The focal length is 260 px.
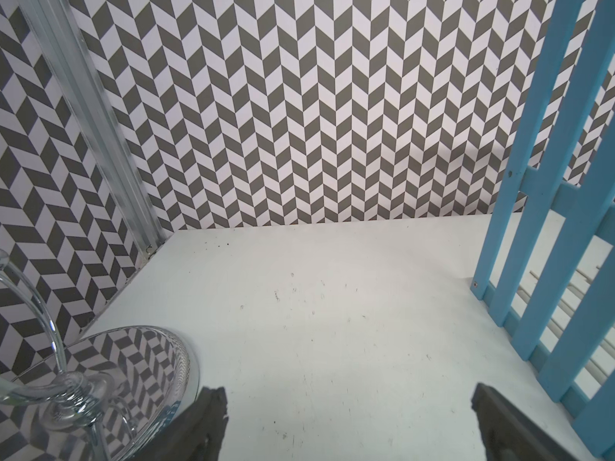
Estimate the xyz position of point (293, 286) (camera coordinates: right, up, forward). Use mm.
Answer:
(-16, -71, 343)

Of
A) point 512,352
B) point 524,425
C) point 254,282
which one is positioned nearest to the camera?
point 524,425

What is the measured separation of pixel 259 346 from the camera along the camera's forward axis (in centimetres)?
26.9

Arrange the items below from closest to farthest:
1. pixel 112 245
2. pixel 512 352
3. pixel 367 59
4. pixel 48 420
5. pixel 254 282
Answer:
pixel 48 420, pixel 512 352, pixel 254 282, pixel 367 59, pixel 112 245

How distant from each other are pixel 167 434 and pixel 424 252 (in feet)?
1.276

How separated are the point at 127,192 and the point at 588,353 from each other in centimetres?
59.8

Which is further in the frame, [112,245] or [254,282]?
[112,245]

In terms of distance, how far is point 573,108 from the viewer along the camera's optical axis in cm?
16.7

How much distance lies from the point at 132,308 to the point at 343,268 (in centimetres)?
27.8

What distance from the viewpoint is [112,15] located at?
0.384 m

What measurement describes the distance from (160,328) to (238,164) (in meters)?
0.274

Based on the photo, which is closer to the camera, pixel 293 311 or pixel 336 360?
pixel 336 360

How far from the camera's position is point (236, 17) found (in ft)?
1.230

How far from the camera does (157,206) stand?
0.504 metres

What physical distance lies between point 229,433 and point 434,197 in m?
0.464

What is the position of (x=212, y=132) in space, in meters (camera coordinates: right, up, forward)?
(-0.149, 0.146, 0.442)

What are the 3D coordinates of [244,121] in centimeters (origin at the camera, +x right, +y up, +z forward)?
(-9.6, 16.1, 43.1)

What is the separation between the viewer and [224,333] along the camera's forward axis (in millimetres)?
288

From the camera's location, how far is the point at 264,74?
15.79 inches

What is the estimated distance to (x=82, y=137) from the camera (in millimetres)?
415

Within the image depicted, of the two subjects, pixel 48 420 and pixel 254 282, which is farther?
pixel 254 282

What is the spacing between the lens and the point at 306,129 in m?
0.432

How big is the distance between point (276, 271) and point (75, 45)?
390 millimetres
